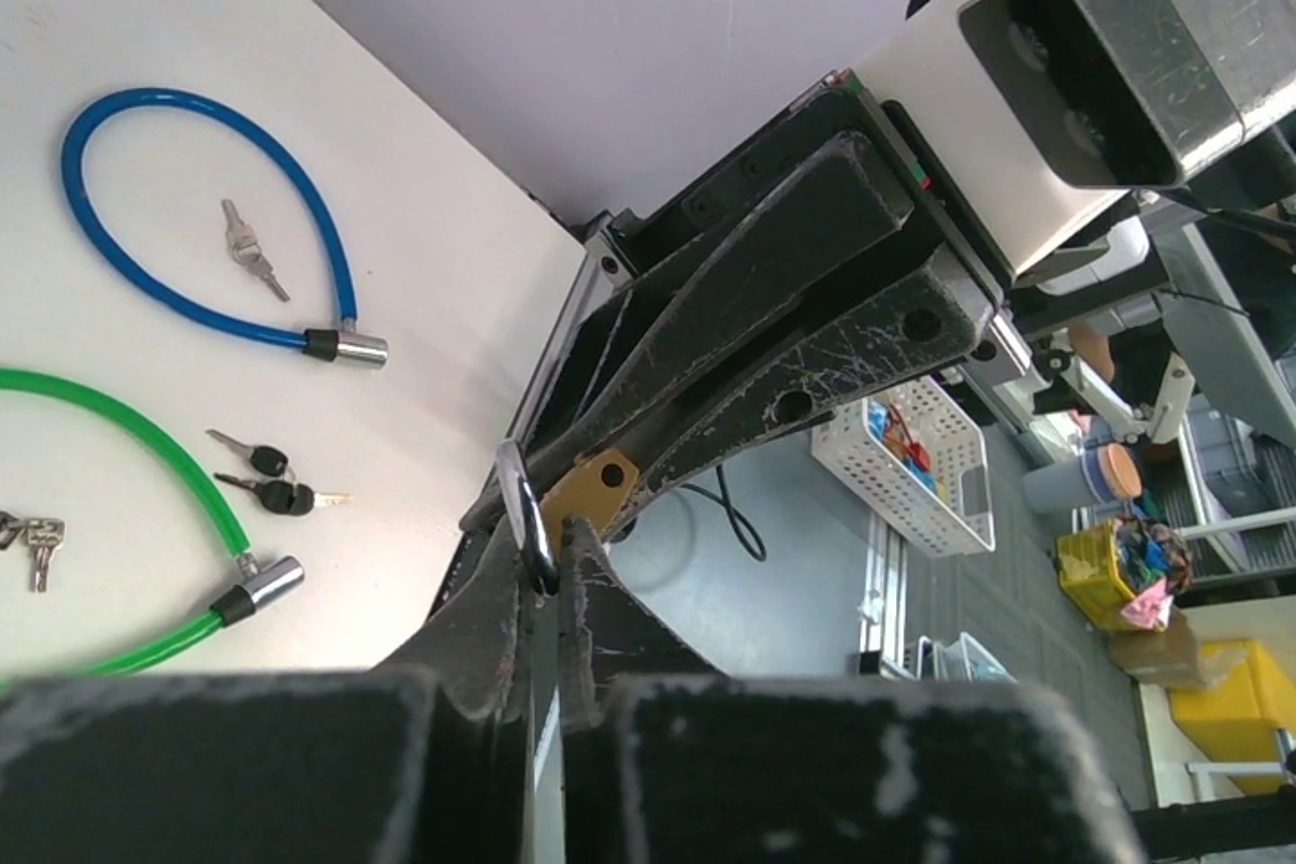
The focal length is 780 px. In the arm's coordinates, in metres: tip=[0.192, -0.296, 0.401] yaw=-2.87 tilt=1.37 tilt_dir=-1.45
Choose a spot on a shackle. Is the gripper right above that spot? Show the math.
Shackle: pixel (519, 513)
Spot straight below the gripper: (136, 704)
Gap right in the picture ≈ -0.013 m, ignoring height (the point only appears right of the landing spot because of the viewpoint)
Gap up in the picture ≈ -0.003 m
Picture right, in the arm's axes = (cos(yaw), sin(yaw)) = (cos(-2.87), sin(-2.87)) = (-0.963, -0.268)
Picture up, in the arm's axes = (-sin(yaw), cos(yaw)) = (0.268, -0.963)
Move = gap right × picture right + gap up × picture up = -0.013 × (-0.963, -0.268) + (-0.003) × (0.268, -0.963) = (0.012, 0.006) m
Target = tip + move = (0.192, -0.296) + (0.012, 0.006) = (0.204, -0.290) m
Distance to move = √(0.012² + 0.006²) = 0.013 m
Lined up (within 0.02 m)? 0.013 < 0.02, so yes
